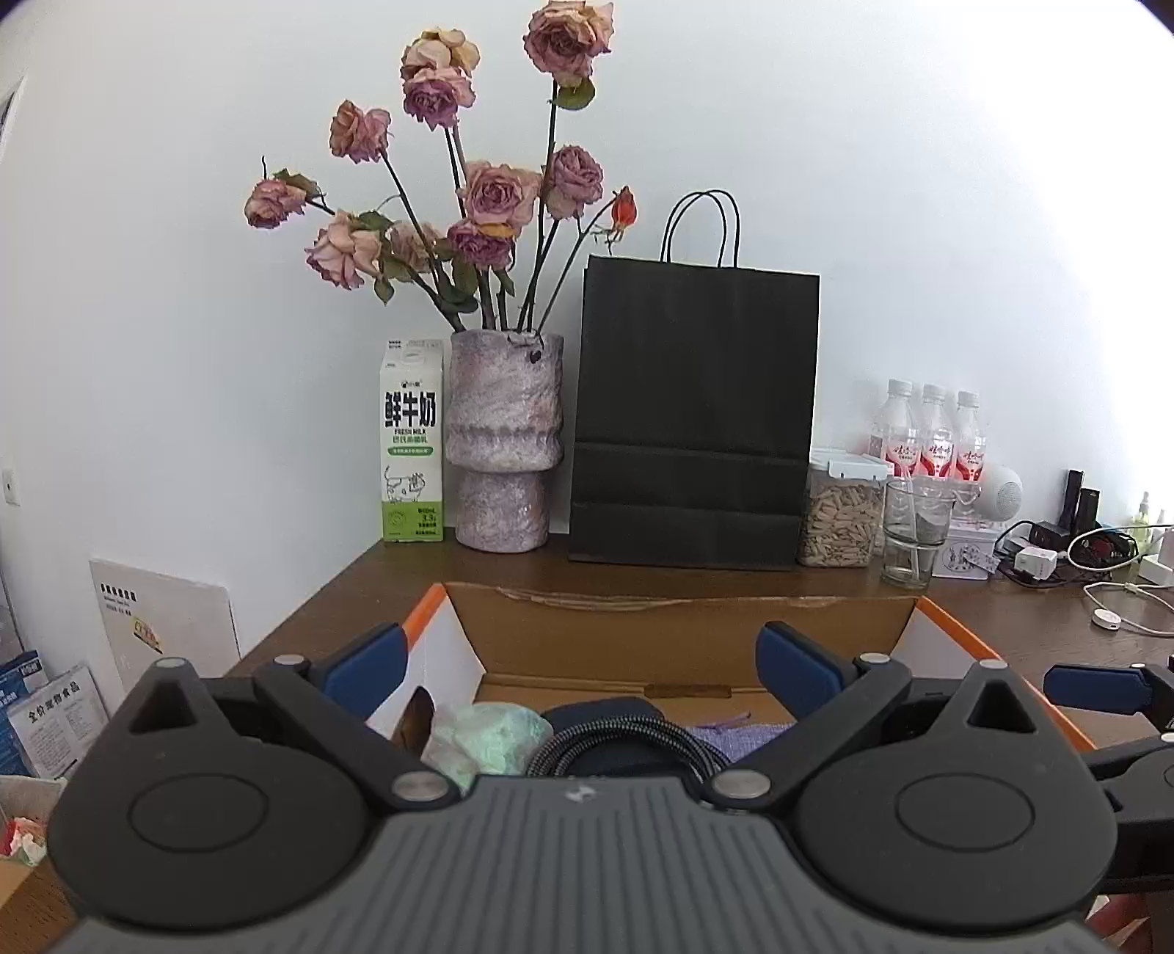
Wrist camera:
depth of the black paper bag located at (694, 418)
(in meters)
0.564 meters
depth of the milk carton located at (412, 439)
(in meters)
0.597 meters
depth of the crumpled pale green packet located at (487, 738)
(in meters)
0.209 meters
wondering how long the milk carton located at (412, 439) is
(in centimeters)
23.6 centimeters
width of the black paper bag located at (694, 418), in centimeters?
25.2 centimeters
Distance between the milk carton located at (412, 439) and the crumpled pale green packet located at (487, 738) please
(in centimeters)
44.6 centimeters
